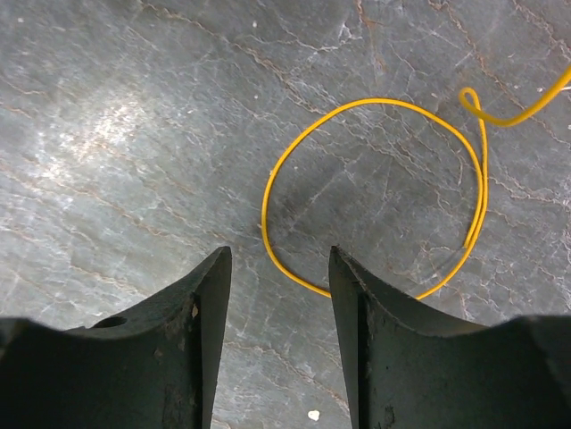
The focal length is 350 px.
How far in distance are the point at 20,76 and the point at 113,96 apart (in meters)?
0.037

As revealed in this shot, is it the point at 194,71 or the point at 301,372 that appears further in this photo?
the point at 301,372

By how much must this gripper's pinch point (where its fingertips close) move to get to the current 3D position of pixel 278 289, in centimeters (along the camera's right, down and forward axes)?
(0.0, 1.9, 2.5)

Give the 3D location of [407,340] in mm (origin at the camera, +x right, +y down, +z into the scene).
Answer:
(21, 21, 58)

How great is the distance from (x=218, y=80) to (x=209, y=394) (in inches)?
4.75

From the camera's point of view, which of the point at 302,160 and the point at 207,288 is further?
the point at 302,160

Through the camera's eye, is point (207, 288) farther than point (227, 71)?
No

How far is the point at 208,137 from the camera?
6.07 inches

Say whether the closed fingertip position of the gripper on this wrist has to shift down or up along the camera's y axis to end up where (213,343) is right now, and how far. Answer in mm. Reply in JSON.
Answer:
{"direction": "down", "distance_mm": 23}

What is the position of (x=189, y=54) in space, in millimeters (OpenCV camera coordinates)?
(-40, -67, 146)

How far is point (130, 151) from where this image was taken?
152mm

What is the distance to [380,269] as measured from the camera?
0.178m

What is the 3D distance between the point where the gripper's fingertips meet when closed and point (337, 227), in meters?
0.037

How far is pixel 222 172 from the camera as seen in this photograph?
0.158m

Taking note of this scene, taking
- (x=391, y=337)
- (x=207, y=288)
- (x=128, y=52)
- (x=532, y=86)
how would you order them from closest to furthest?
1. (x=391, y=337)
2. (x=207, y=288)
3. (x=128, y=52)
4. (x=532, y=86)

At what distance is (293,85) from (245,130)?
0.094 ft

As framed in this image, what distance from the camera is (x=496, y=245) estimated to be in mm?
182

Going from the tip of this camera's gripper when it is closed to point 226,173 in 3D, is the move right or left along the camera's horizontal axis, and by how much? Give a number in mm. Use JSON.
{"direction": "left", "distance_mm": 24}

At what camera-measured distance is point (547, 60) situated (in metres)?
0.163

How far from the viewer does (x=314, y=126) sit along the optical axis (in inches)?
6.09

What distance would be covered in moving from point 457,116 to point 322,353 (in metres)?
0.137

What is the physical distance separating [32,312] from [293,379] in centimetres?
13.3

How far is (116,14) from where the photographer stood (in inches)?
5.50

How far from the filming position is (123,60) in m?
0.144

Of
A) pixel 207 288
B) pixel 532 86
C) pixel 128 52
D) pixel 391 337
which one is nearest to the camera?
pixel 391 337

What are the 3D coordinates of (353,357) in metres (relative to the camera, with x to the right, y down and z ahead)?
(0.020, 0.041, 0.101)

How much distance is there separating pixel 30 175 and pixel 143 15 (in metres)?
0.083
